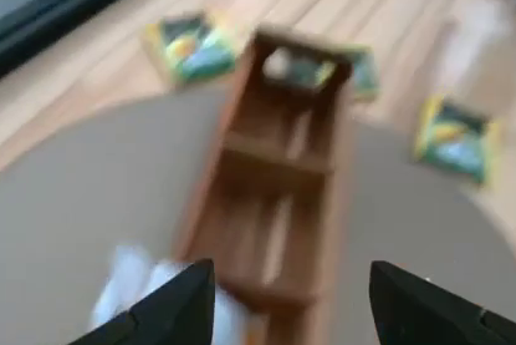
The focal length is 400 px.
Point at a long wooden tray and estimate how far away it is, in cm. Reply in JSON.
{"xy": [261, 224], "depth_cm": 24.9}
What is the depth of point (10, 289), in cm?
21.3
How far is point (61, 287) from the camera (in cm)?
21.8
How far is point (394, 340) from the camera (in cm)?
9.0
